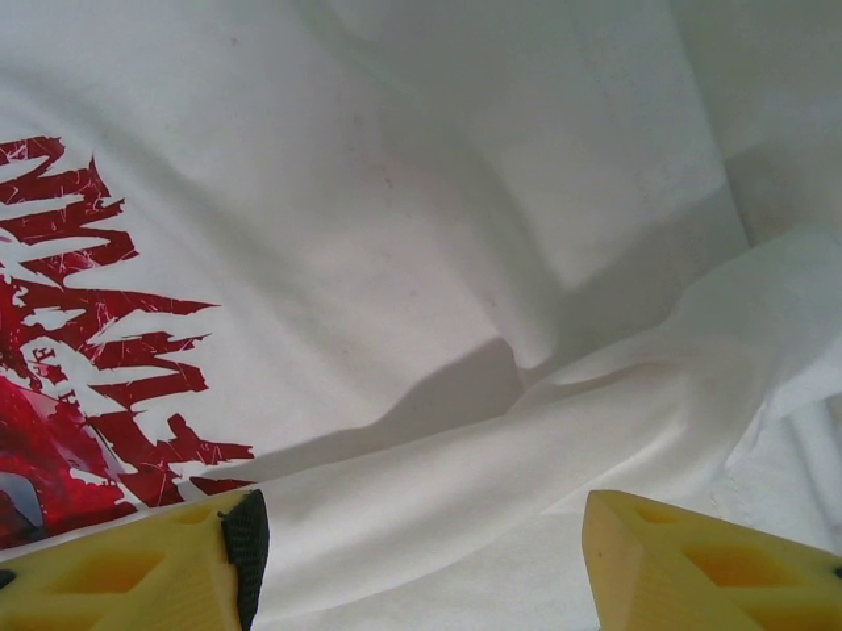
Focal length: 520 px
Query: can u tell if the red graphic near (54,439) is left or right of gripper
Reply in plain English.
Result: Should be left.
Query: Along the approach direction, how far must the gripper still advance to reach the red graphic near (54,439), in centimetres? Reply in plain English.
Result: 9.2cm from the fingertips.
